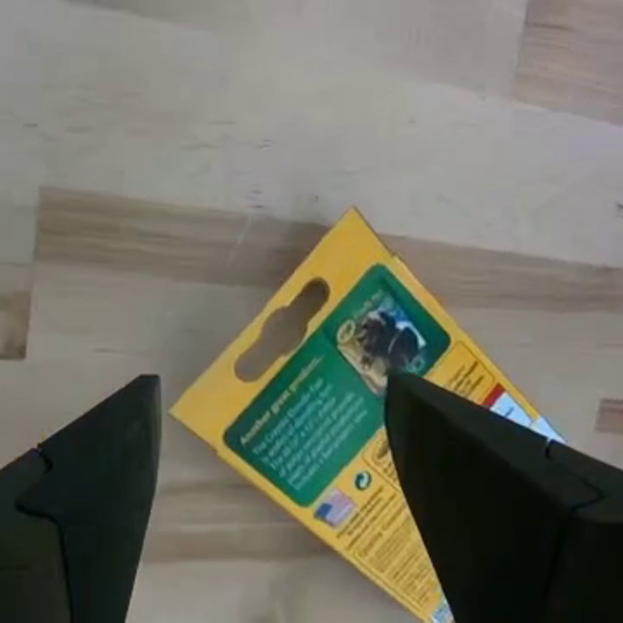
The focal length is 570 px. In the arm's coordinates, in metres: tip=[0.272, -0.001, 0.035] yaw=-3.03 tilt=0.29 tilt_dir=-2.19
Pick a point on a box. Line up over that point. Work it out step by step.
Box: pixel (291, 423)
Going straight down, the gripper lands at: (247, 364)
Gap right in the image ≈ 0.013 m
Gap up in the image ≈ -0.018 m
Image right, in the arm's axes = (cos(yaw), sin(yaw)) = (cos(-3.03), sin(-3.03)) = (-0.994, -0.111)
Image up, in the arm's axes = (-sin(yaw), cos(yaw)) = (0.111, -0.994)
Move = gap right · image right + gap up · image up = 0.013 · (-0.994, -0.111) + (-0.018) · (0.111, -0.994) = (-0.015, 0.016) m
Target = tip + move = (0.272, -0.001) + (-0.015, 0.016) = (0.257, 0.015) m
Distance to move = √((-0.015)² + 0.016²) = 0.022 m
Lined up before moving (within 0.02 m)? 0.022 ≥ 0.02, so no
